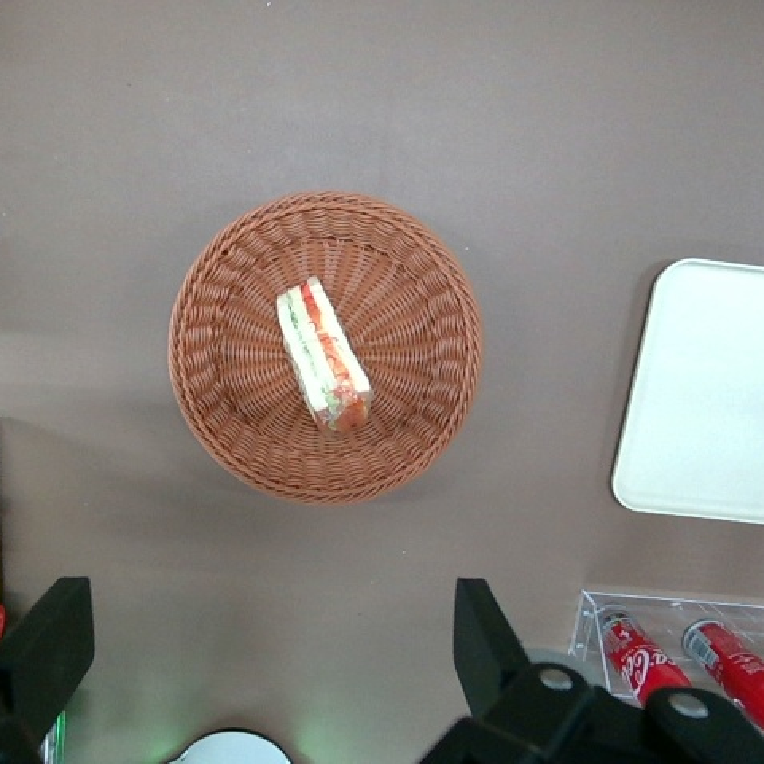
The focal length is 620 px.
If a label said the sandwich is shorter than the basket at (x=225, y=366), would the label be inaccurate?
(a) no (b) yes
(a) no
If this image were projected onto a see-through screen, is the tray at (x=736, y=397) on the left or right for viewers behind the screen?
(a) right (b) left
(b) left
In normalised coordinates running from -1 at the left edge to +1 at the right edge, is the basket at (x=225, y=366)'s horizontal coordinate negative or positive?
(a) negative (b) positive
(a) negative
If the sandwich were laid flat and centered on top of the basket at (x=225, y=366), would it overhang the edges?
(a) yes (b) no
(b) no
